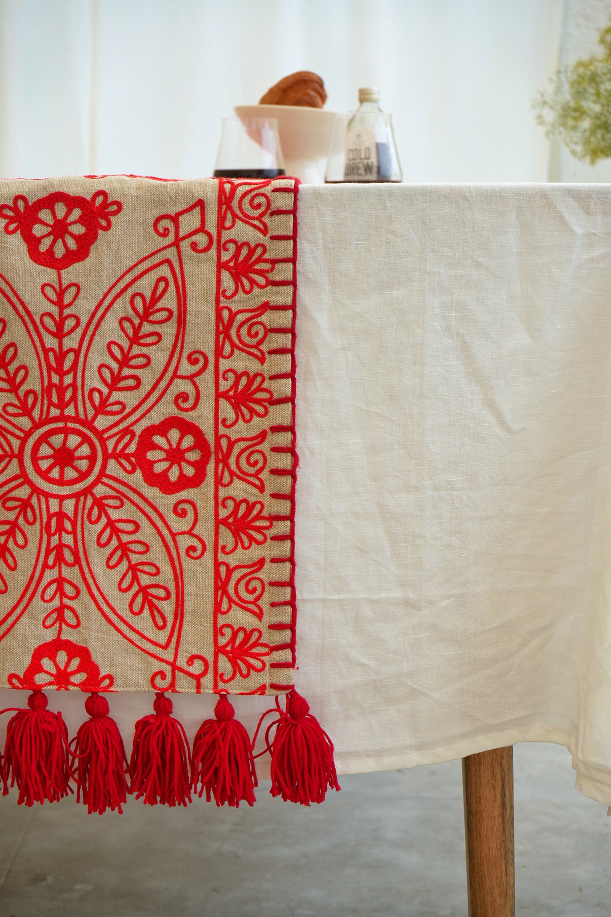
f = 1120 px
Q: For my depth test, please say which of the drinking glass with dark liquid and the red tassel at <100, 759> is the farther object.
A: the drinking glass with dark liquid
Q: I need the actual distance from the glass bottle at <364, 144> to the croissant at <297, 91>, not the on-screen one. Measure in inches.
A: 6.5 inches
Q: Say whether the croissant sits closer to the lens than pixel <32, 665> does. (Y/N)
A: N
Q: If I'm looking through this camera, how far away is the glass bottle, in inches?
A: 47.1 inches
